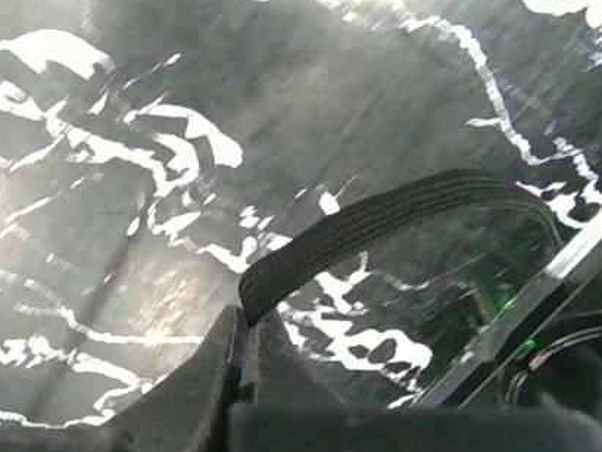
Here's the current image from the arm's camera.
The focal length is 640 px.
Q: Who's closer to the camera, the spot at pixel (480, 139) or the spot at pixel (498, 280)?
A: Should be the spot at pixel (480, 139).
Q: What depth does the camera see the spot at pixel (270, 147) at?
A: 0.216 m, roughly.
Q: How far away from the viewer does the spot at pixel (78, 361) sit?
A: 0.260 m.
